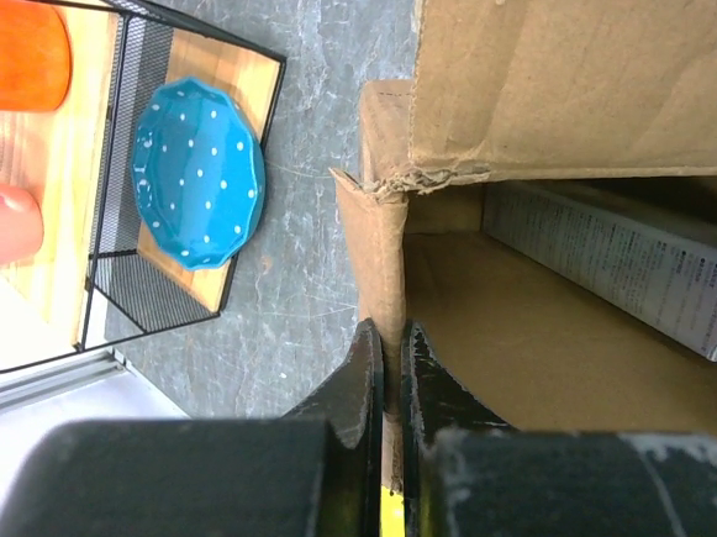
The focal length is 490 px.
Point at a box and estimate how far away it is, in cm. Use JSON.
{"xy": [706, 284], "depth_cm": 18.4}
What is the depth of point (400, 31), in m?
0.403
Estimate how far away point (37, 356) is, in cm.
67.1
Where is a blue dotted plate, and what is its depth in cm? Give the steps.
Location: (199, 177)
Edges: (187, 78), (208, 267)
Apparent size = √((208 - 187)² + (267 - 78)²) = 190 px
Actual size ≈ 19.3 cm
Distance = focal length × actual size / apparent size = 490 × 19.3 / 190 = 49.8 cm
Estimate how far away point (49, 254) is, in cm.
42.0
